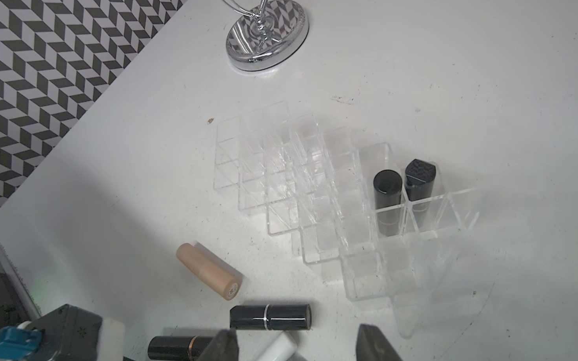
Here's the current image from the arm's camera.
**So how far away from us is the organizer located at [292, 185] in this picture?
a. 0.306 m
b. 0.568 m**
a

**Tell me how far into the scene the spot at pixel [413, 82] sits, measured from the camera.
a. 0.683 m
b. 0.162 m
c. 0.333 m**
c

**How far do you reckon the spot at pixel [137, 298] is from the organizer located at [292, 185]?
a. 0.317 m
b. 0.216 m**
b

